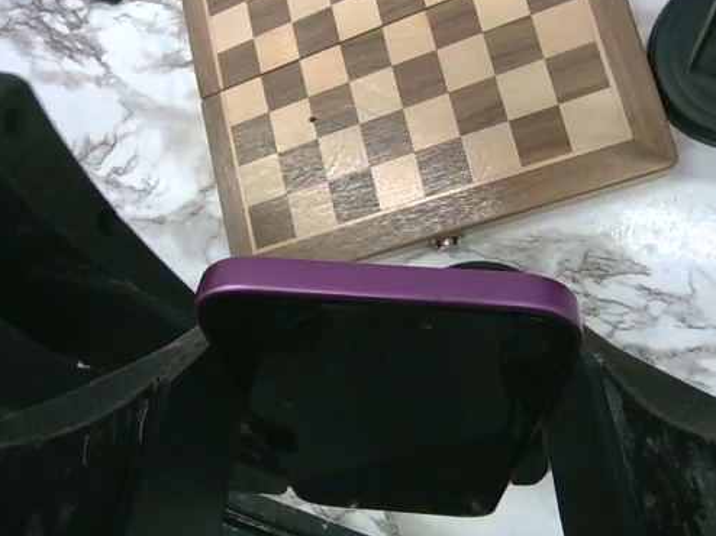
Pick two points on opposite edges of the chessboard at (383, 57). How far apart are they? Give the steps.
Actual size ≈ 28.9 cm
Edge pixels: (202, 94), (628, 9)
Apparent size = √((628 - 202)² + (94 - 9)²) = 434 px
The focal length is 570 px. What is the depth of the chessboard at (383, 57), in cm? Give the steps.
Depth = focal length · actual size / apparent size = 570 · 28.9 / 434 = 38.0 cm
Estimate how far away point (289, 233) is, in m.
0.379
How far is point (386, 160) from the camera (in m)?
0.364
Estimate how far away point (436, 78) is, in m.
0.359
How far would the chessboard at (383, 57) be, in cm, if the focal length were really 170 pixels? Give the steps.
Depth = focal length · actual size / apparent size = 170 · 28.9 / 434 = 11.3 cm
